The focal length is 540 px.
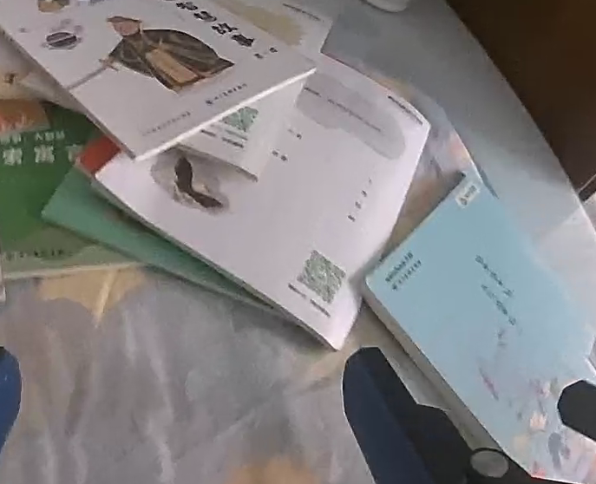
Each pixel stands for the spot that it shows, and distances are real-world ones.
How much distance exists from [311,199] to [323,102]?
90 millimetres

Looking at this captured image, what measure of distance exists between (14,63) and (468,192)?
1.097 feet

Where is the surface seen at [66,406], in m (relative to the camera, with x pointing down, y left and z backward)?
(0.079, 0.105, -0.225)

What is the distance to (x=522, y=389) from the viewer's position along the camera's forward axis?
0.316 m

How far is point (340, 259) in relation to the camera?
0.306 metres

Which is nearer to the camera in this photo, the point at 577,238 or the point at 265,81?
the point at 265,81

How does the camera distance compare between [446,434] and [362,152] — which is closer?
[446,434]

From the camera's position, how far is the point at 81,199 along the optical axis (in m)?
0.274

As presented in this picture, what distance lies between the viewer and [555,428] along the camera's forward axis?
31.1 centimetres

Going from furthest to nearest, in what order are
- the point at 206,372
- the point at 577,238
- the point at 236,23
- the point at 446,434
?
the point at 577,238
the point at 236,23
the point at 206,372
the point at 446,434

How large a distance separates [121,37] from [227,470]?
0.931ft

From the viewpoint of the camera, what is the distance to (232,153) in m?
0.300

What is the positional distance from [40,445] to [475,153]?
394mm

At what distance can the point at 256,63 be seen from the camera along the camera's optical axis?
350mm

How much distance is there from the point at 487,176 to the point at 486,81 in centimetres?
14.4

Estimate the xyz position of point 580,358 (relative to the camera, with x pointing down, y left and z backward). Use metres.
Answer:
(0.087, -0.215, -0.354)

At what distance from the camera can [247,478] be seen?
0.240 meters

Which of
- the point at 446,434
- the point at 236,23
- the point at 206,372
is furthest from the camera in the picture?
the point at 236,23

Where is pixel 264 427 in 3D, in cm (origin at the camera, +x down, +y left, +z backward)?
(9.2, 1.4, -25.6)

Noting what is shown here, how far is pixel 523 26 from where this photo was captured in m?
0.512

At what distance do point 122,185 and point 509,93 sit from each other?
431 millimetres

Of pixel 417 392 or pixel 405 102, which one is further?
pixel 405 102

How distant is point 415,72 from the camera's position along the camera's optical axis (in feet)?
1.562
